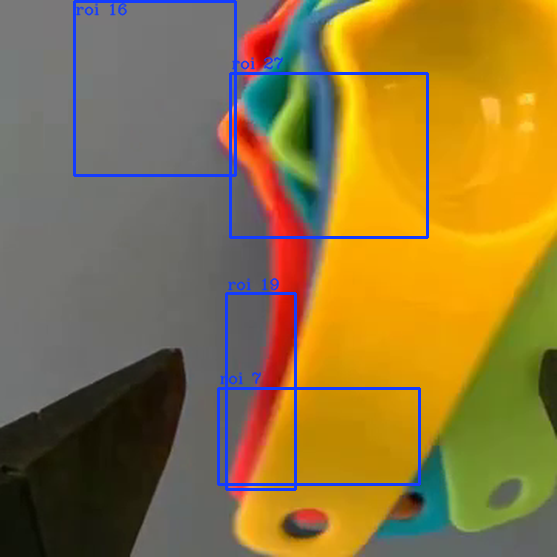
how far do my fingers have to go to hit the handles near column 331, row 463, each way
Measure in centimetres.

Left by 0.7 cm; down by 1.9 cm; back by 0.7 cm.

